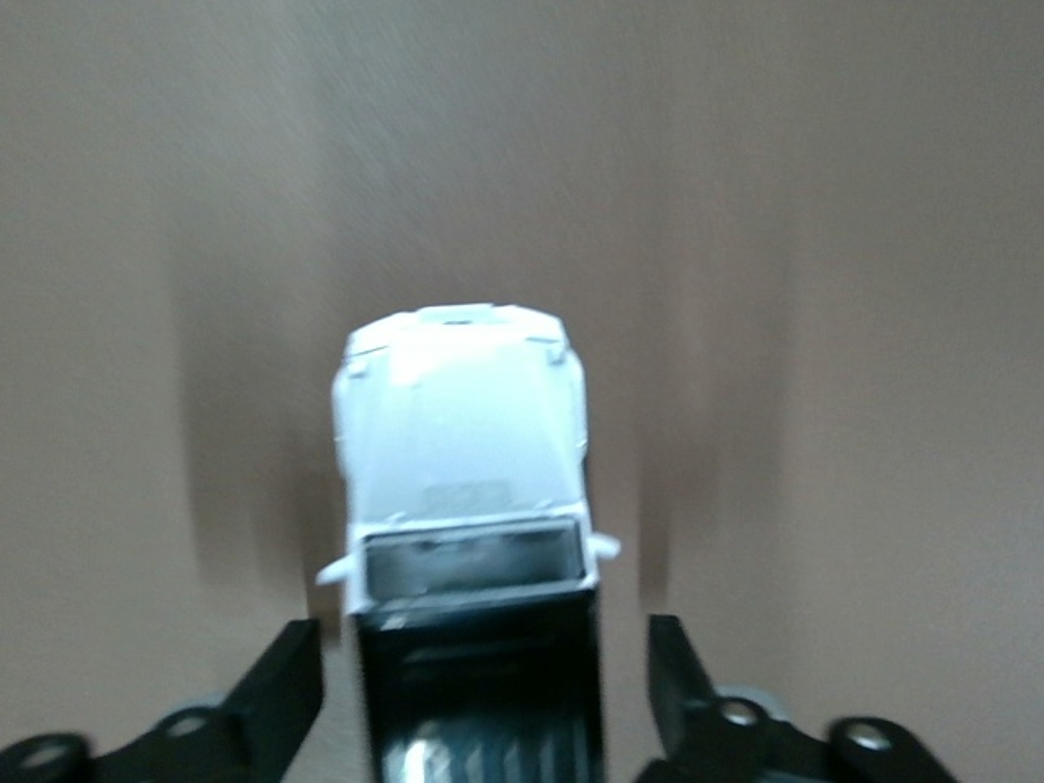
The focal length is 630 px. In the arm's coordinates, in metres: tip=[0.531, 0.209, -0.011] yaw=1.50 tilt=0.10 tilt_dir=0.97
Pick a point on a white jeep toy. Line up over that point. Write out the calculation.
White jeep toy: at (465, 490)
Going straight down, the gripper lands at: (487, 637)
Offset right in the picture: about -0.004 m
Offset up in the picture: about 0.050 m
Picture right, in the arm's axes = (cos(yaw), sin(yaw)) = (cos(1.50), sin(1.50)) = (0.071, 0.997)
Picture up, in the arm's axes = (-sin(yaw), cos(yaw)) = (-0.997, 0.071)
Move = offset right * picture right + offset up * picture up = -0.004 * (0.071, 0.997) + 0.050 * (-0.997, 0.071) = (-0.050, 0.000) m
Target = tip + move = (0.531, 0.209) + (-0.050, 0.000) = (0.481, 0.209) m
Distance to move = sqrt((-0.050)^2 + 0.000^2) = 0.050 m
Lined up already (within 0.02 m)? 0.050 >= 0.02, so no
